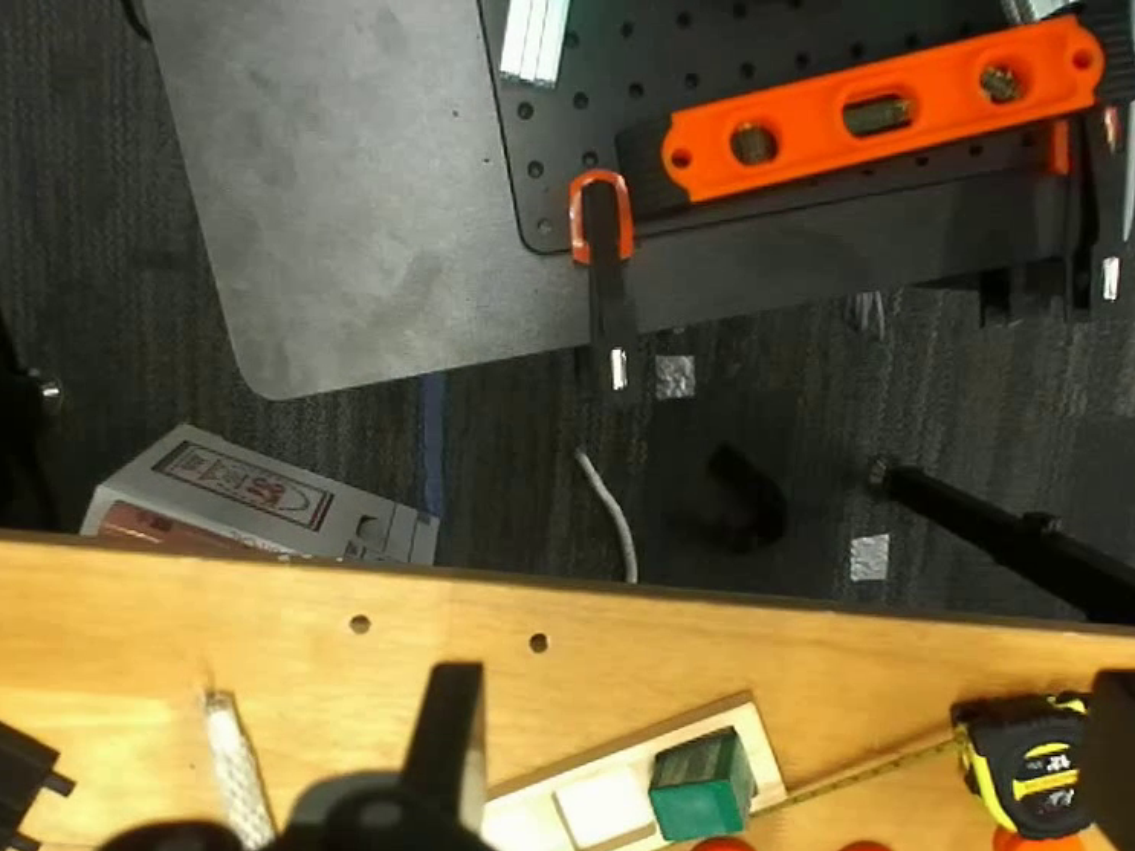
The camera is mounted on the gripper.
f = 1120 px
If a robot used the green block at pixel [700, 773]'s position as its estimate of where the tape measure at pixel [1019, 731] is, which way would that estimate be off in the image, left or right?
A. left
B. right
A
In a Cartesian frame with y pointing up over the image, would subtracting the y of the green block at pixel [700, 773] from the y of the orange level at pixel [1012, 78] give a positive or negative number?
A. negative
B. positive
B
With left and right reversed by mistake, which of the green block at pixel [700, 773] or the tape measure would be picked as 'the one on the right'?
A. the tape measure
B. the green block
B
